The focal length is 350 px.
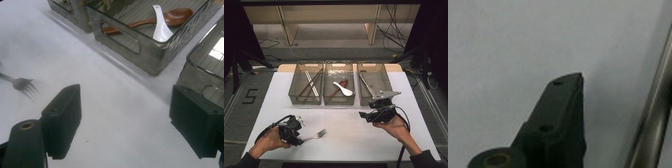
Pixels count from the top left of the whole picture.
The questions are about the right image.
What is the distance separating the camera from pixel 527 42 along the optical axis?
0.12 metres

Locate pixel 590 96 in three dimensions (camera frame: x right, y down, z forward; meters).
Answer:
(0.011, 0.004, 0.118)

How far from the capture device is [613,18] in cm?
11.6

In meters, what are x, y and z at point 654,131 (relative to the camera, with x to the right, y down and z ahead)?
(0.032, 0.016, 0.115)

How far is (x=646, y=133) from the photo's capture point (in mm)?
116

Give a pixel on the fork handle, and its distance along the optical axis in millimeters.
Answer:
(664, 94), 113 millimeters

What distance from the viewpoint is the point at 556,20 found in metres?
0.12

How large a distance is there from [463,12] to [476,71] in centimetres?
2.0

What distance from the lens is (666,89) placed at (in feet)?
0.37

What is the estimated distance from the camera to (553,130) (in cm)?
7.3

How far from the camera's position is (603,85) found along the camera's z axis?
0.12 meters

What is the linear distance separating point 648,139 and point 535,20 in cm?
5.5

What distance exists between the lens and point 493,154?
0.07m
